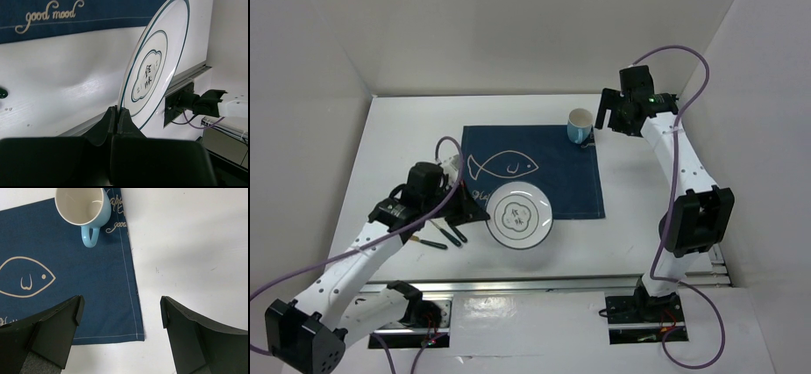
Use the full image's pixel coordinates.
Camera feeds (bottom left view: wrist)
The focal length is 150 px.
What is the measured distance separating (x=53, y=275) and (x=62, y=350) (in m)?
0.308

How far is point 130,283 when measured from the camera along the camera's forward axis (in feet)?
1.173

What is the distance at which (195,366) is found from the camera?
3.13 inches

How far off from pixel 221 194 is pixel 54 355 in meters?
0.385

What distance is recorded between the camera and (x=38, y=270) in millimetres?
381

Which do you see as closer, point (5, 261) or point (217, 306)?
point (217, 306)

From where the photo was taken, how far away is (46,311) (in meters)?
0.102

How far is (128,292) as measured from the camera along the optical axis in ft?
1.187

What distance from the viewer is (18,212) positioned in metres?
0.360

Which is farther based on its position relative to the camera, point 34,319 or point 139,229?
point 139,229

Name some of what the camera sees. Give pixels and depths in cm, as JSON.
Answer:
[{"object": "mug", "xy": [81, 207], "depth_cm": 31.4}]

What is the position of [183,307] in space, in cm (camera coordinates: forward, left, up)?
(11.1, -4.1, -2.0)

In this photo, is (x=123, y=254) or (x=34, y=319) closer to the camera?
(x=34, y=319)

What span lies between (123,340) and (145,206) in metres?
0.321

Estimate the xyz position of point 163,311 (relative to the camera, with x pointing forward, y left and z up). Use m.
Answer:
(0.148, -0.035, -0.030)

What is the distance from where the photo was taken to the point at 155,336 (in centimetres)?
37.5

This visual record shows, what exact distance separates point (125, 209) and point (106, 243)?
0.086 metres

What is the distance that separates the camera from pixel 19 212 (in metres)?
0.360
